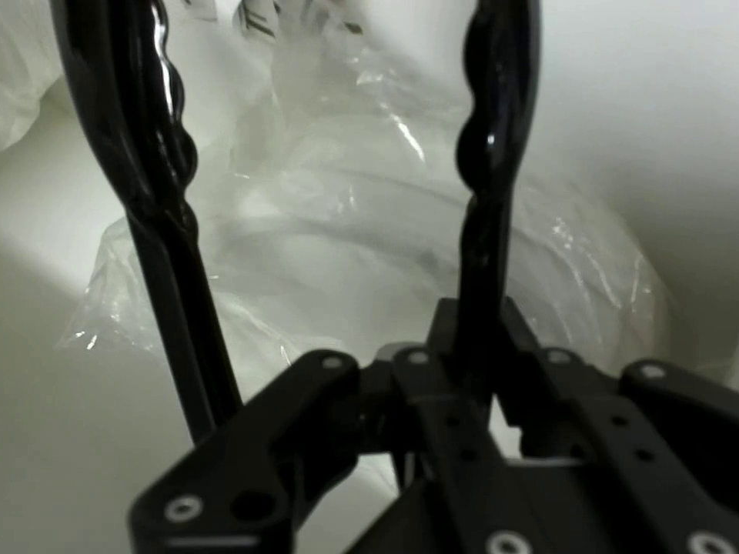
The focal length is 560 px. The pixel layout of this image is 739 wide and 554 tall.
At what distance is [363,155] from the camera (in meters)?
0.193

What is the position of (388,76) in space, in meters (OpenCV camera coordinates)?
(0.007, -0.071, 0.200)

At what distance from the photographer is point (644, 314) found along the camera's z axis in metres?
0.198

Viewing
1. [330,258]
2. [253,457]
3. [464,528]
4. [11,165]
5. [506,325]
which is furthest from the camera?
[11,165]

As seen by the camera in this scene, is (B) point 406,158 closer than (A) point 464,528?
No

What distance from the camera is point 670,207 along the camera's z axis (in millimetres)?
199

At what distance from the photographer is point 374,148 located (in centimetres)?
19.2

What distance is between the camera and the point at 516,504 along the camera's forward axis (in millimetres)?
75

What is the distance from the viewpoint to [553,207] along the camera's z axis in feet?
0.632

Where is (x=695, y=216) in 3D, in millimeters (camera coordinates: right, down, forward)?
(113, -21, 198)

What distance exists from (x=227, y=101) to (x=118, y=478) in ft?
0.655

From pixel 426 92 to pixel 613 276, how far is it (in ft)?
0.301

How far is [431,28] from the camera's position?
18.7cm

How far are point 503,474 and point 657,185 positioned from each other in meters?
0.150

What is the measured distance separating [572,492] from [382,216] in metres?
0.120

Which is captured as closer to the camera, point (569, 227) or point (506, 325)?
point (506, 325)

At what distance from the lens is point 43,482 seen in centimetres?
28.0

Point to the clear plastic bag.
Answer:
(329, 254)
